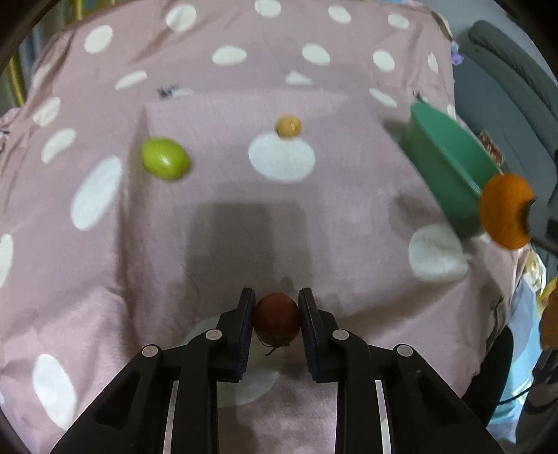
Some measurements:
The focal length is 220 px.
1. From where the camera sits, does the small red tomato located at (277, 316) lie nearer than the bowl located at (450, 164)? Yes or no?
yes
2. How distant is the spot at (351, 169) from the green fruit located at (165, 159)? Answer in a sentence.
The distance is about 0.177 meters.
3. Which one's nearer, the small yellow-brown fruit located at (288, 126) or the green fruit located at (165, 159)? Answer in a sentence.
That would be the green fruit.
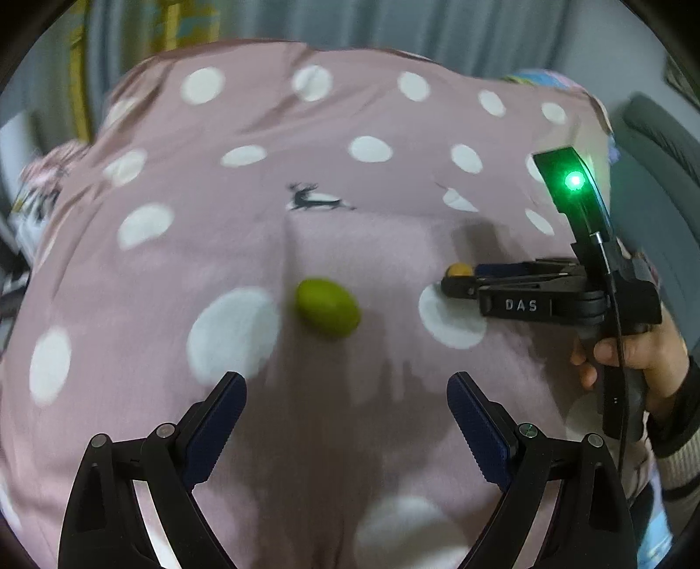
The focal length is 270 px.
4. From where the camera sits, does the spot at (253, 176) lie nearer than the spot at (450, 365)? Yes or no?
no
5. How distant is the green fruit located at (327, 313) from the spot at (474, 261)? Answer in a sentence.
The distance is about 0.178 meters.
6. Which one's nearer, the spot at (235, 498) or the green fruit located at (327, 313)? Answer in a sentence.
That would be the spot at (235, 498).
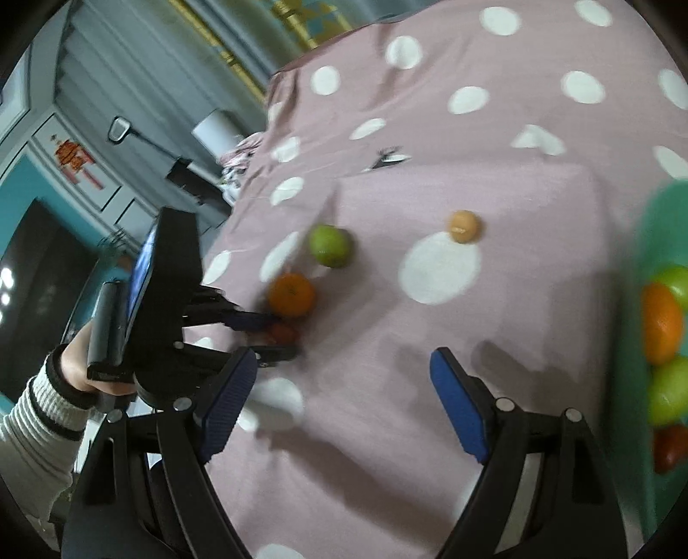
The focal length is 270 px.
7. From where the camera sits, does the spot at (395, 311) lie nearer than the spot at (246, 333)? Yes or no?
yes
8. How distant is the spot at (366, 90) from the spot at (251, 431)? Answer in a sentence.
The distance is about 0.573 meters.
9. Which one's nearer, the spot at (179, 311) or the spot at (251, 431)? Answer in a sentence.
That would be the spot at (179, 311).
